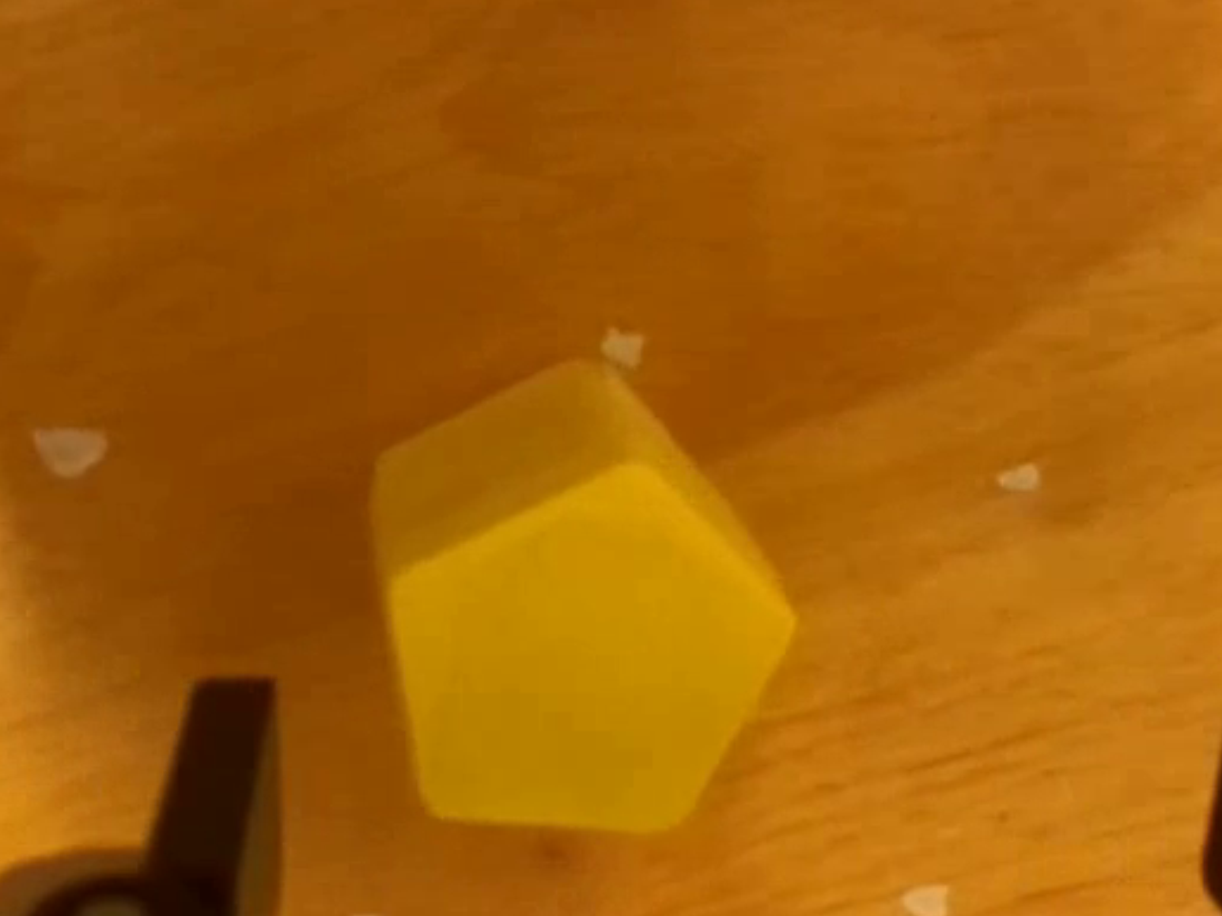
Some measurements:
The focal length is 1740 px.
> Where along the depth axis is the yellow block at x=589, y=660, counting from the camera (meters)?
0.172 m
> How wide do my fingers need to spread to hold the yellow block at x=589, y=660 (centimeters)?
3.8 cm
